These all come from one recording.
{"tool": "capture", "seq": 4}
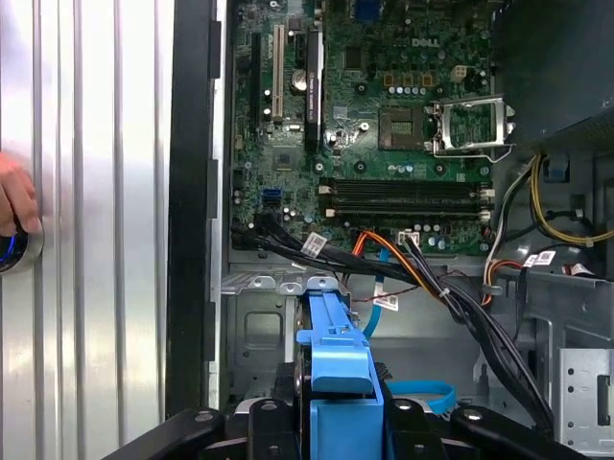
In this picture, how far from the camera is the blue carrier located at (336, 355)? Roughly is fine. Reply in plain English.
Somewhere near 12 cm.

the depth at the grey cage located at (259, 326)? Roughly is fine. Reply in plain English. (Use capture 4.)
Depth: 37 cm.

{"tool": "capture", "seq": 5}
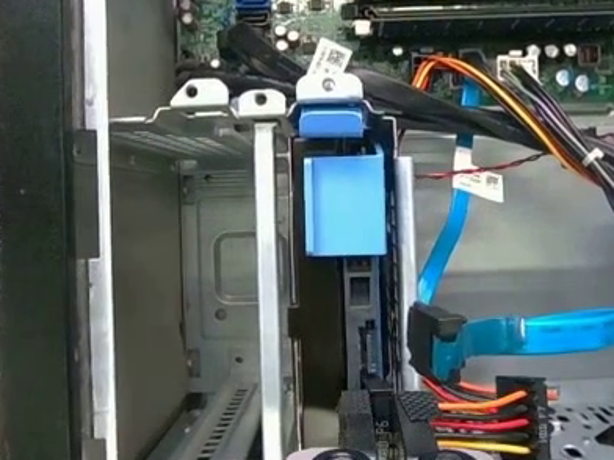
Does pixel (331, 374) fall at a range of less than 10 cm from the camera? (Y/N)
N.

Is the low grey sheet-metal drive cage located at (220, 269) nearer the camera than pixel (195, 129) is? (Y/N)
N.

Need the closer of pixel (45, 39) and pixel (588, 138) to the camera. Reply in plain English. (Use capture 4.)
I'd say pixel (588, 138).

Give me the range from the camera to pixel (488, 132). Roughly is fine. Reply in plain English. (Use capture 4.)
Looks like 36 cm.

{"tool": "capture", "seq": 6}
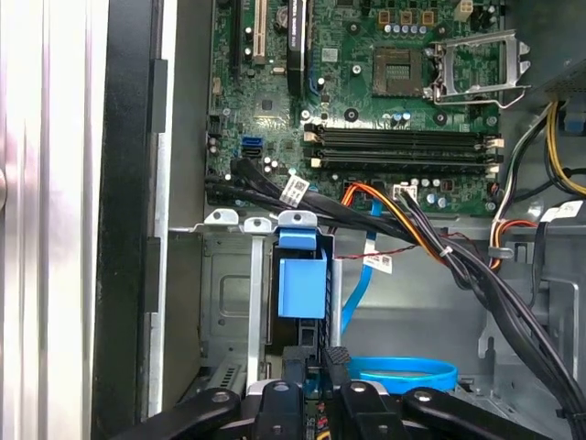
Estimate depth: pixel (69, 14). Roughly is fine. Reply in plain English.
Estimated at 33 cm.

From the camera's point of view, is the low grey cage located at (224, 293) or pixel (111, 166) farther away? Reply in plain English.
My answer is the low grey cage located at (224, 293).

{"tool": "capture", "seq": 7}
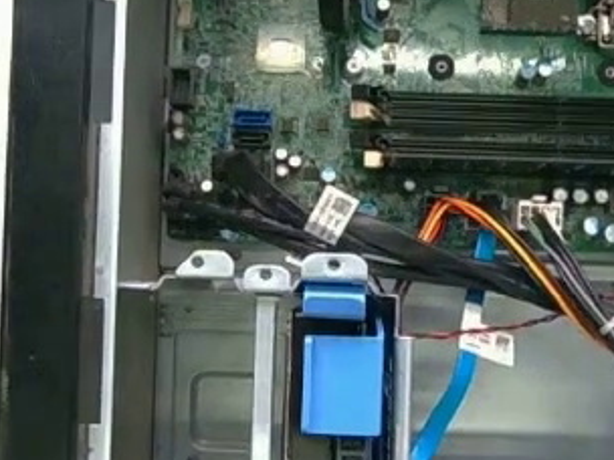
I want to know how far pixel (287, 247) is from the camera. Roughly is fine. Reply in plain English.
Depth: 30 cm.

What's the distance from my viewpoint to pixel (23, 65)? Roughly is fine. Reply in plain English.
Close to 20 cm.

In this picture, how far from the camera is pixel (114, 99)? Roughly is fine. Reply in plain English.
Roughly 21 cm from the viewpoint.

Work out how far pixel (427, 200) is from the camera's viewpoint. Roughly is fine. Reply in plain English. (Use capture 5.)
Its depth is about 31 cm.

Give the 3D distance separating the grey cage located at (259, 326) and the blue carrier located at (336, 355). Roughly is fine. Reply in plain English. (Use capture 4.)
About 26 cm.

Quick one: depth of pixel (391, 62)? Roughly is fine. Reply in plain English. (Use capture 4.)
Pixel (391, 62) sits about 36 cm away.

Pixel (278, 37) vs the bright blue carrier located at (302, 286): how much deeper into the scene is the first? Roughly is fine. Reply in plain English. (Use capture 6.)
Depth difference is 14 cm.

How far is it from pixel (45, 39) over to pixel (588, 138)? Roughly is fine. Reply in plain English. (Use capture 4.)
They're about 50 cm apart.

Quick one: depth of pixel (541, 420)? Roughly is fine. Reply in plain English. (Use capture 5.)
Somewhere near 17 cm.

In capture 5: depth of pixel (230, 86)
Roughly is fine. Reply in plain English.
Roughly 25 cm.

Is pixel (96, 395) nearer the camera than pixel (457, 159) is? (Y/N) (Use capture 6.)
Y.

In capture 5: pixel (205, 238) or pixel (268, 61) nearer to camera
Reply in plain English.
Pixel (268, 61) is closer to the camera.

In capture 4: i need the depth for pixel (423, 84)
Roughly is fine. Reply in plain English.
That's 35 cm.

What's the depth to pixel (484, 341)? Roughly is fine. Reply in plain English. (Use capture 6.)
Estimated at 26 cm.

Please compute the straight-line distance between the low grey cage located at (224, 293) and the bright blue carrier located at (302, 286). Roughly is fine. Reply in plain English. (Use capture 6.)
I'd say 17 cm.

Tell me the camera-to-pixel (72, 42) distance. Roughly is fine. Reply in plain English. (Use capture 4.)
Somewhere near 37 cm.

